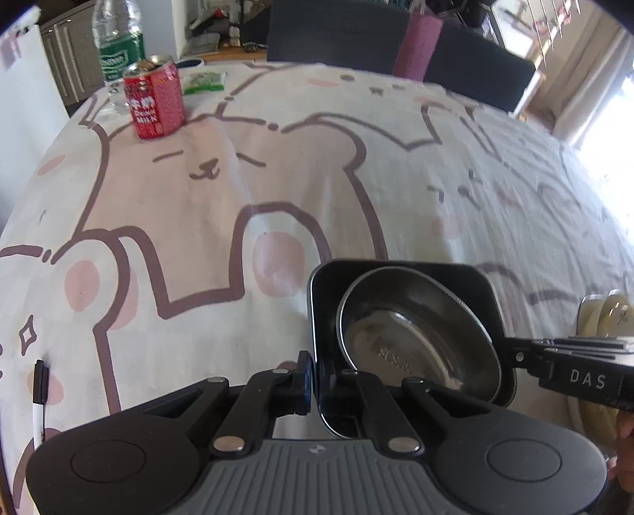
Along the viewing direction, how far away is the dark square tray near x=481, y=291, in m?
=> The depth is 0.185 meters.
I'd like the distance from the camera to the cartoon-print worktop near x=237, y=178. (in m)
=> The cartoon-print worktop near x=237, y=178 sits about 0.262 meters away.
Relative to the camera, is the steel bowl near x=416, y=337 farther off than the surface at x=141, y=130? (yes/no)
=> no
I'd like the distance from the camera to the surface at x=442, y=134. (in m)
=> Close to 0.353 meters.
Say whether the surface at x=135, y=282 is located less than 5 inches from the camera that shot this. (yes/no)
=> no
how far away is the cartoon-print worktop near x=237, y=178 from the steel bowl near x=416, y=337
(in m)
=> Around 0.211 meters.
